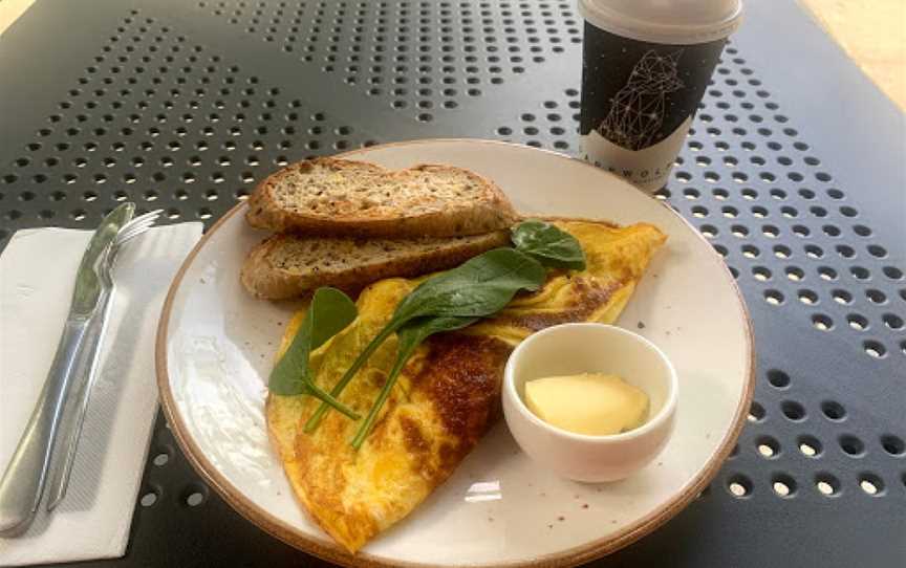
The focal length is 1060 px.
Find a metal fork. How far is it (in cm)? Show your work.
Location: (90, 361)
Edges: (48, 509), (134, 218)
Apparent span = √((134 − 48)² + (509 − 218)²) = 303 px
Actual span ≈ 13.6 cm
Distance = focal length × actual span / apparent span = 1060 × 13.6 / 303 = 47.6 cm
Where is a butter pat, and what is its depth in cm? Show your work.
Location: (587, 403)
Edges: (525, 396), (647, 410)
Apparent span = √((647 − 525)² + (410 − 396)²) = 123 px
Actual span ≈ 5.0 cm
Distance = focal length × actual span / apparent span = 1060 × 5.0 / 123 = 43.1 cm
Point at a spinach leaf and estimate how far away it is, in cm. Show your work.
Location: (454, 301)
Edges: (305, 424), (530, 257)
Apparent span = √((530 − 305)² + (424 − 257)²) = 280 px
Actual span ≈ 12.7 cm
Distance = focal length × actual span / apparent span = 1060 × 12.7 / 280 = 48.1 cm
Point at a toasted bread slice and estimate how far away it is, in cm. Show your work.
Location: (378, 200)
Edges: (250, 198), (512, 206)
Apparent span = √((512 − 250)² + (206 − 198)²) = 262 px
Actual span ≈ 13.5 cm
Distance = focal length × actual span / apparent span = 1060 × 13.5 / 262 = 54.6 cm
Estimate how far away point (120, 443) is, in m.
0.457
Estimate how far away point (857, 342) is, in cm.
50.5
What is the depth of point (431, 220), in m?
0.532
